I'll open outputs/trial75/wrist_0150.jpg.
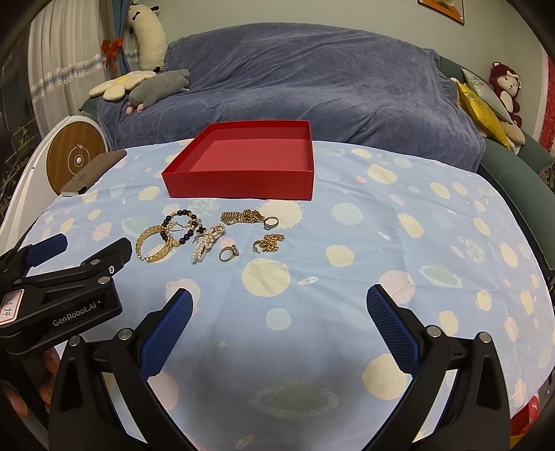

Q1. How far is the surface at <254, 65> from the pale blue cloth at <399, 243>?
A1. 128.7 centimeters

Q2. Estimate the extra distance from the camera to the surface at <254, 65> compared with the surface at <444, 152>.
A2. 27.3 centimeters

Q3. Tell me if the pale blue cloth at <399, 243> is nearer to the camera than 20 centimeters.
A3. Nope

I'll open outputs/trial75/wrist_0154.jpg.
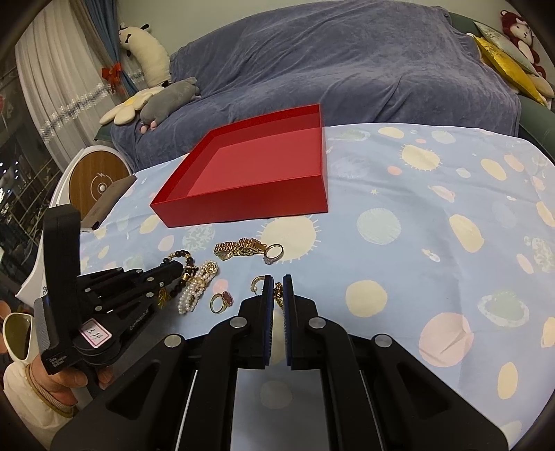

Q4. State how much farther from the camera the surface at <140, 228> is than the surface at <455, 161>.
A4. 10.3 centimeters

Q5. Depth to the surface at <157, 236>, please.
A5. 29.4 centimeters

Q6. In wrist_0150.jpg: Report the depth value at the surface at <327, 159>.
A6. 40.6 centimeters

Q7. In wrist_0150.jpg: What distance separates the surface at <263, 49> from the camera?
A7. 97.9 centimeters

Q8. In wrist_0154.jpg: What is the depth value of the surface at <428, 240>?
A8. 16.9 centimeters

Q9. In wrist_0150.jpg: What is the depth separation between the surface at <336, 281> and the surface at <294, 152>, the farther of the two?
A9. 21.1 centimeters

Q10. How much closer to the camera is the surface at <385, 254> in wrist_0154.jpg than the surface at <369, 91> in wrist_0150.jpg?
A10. 74.8 centimeters

